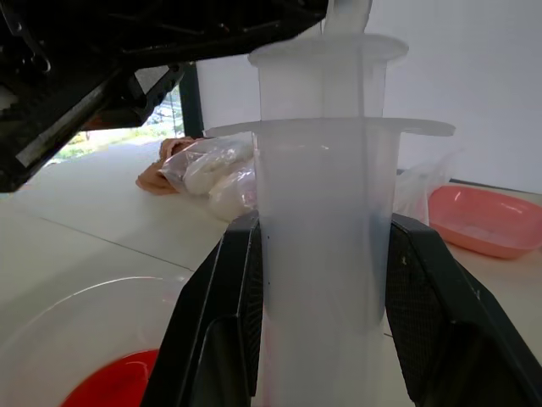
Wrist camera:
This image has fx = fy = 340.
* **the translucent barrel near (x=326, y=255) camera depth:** 0.082 m
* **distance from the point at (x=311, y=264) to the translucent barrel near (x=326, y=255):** 0.004 m
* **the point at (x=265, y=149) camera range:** 0.082 m
